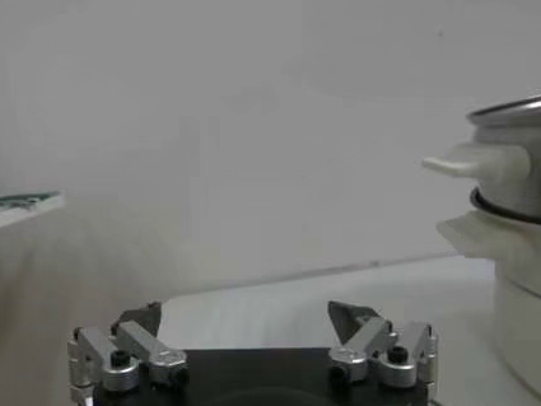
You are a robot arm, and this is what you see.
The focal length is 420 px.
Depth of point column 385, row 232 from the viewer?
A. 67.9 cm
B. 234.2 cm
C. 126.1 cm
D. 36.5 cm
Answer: A
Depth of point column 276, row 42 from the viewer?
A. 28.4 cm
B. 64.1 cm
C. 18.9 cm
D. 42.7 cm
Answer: B
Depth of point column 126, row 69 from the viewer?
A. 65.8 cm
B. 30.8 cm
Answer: A
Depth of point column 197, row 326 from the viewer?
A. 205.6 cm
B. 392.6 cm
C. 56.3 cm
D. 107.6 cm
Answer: C
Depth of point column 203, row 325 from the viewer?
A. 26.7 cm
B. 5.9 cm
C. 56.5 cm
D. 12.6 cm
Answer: C
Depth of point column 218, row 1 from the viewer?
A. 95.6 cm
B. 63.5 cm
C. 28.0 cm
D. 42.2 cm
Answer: B
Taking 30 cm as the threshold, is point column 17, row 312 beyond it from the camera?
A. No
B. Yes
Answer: B
